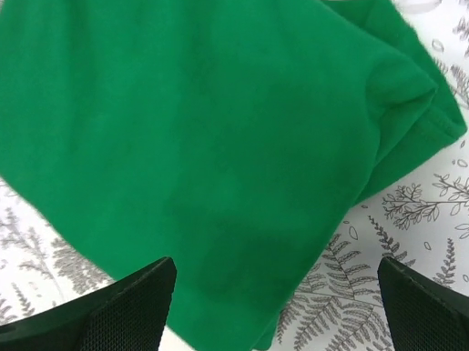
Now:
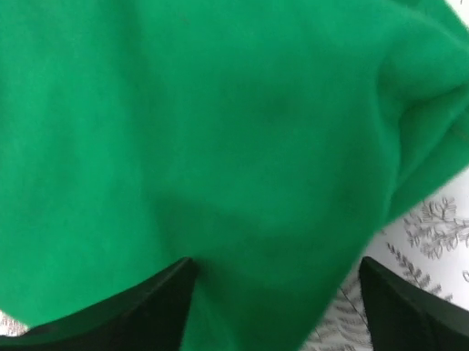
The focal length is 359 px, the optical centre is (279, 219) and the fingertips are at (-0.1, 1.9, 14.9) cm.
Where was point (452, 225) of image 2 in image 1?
[418, 204]
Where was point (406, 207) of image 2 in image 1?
[383, 187]
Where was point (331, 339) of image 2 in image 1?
[320, 291]
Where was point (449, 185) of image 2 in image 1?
[417, 174]
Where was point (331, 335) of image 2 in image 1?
[320, 288]
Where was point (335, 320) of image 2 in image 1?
[325, 275]
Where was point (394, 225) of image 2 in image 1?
[375, 202]
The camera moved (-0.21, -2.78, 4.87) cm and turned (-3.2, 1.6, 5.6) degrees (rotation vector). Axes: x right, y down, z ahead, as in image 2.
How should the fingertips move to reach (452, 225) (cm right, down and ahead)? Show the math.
Match in image 1: (418, 204)
Lens distortion: small
With the camera's turn undone = (418, 204) rotated by (3.2, -1.6, -5.6) degrees = (404, 171)
Parallax in y = 171 − 225 = -54 px
Pixels from centre = 171 − 219 = -48 px
Depth = (focal length × move down − pixels from centre × move ahead) ÷ parallax = (359 × (-2.78) − (-48) × 4.87) ÷ (-54) = (-998.02 − (-233.76)) ÷ (-54) = -764.26 ÷ (-54) = 14.2 cm
Right of the camera = (x − centre x) × depth ÷ focal length = (452 − 279) × 14.2 ÷ 359 = 6.8 cm
Down from the camera = (y − centre y) × depth ÷ focal length = (225 − 219) × 14.2 ÷ 359 = 0.2 cm
From the fingertips = (right, down, depth) − fingertips = (6.8, 0.2, 14.2) − (-0.1, 1.9, 14.9) = (6.9, -1.7, -0.7) cm
Is that point where the fingertips would close? no
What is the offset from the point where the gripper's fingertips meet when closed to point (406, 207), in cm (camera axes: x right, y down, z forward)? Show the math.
Match in image 1: (383, 187)
Lens distortion: small
With the camera's turn undone = (383, 187) rotated by (3.2, -1.6, -5.6) degrees = (368, 157)
Parallax in y = 157 − 207 = -50 px
Pixels from centre = 157 − 219 = -62 px
Depth = (focal length × move down − pixels from centre × move ahead) ÷ parallax = (359 × (-2.78) − (-62) × 4.87) ÷ (-50) = (-998.02 − (-301.94)) ÷ (-50) = -696.08 ÷ (-50) = 13.9 cm
Right of the camera = (x − centre x) × depth ÷ focal length = (406 − 279) × 13.9 ÷ 359 = 4.9 cm
Down from the camera = (y − centre y) × depth ÷ focal length = (207 − 219) × 13.9 ÷ 359 = -0.5 cm
From the fingertips = (right, down, depth) − fingertips = (4.9, -0.5, 13.9) − (-0.1, 1.9, 14.9) = (5.0, -2.4, -1.0) cm
Is that point where the fingertips would close? no
